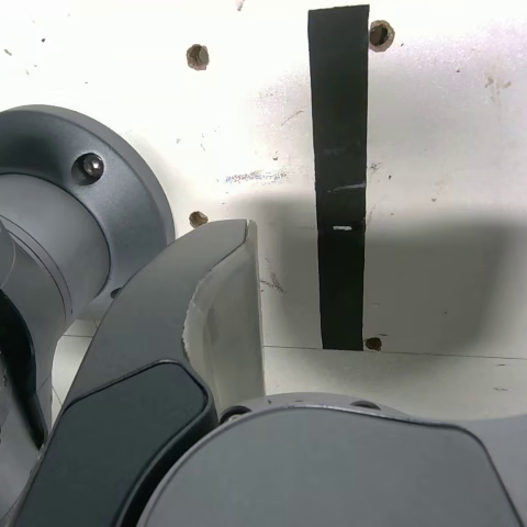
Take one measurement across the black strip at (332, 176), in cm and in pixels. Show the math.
Physical size ≈ 2.0 cm
Opposite edges: (314, 176), (366, 177)
Size in the image = √((366 − 314)² + (177 − 176)²) = 52 px
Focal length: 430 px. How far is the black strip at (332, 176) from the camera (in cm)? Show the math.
Depth = focal length × physical size / size in the image = 430 × 2.0 / 52 = 16.5 cm
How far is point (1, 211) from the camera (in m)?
0.146
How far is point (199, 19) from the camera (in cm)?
14.9
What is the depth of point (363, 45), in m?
0.145
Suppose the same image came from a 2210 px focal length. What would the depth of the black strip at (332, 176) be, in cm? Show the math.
Depth = focal length × physical size / size in the image = 2210 × 2.0 / 52 = 85.0 cm
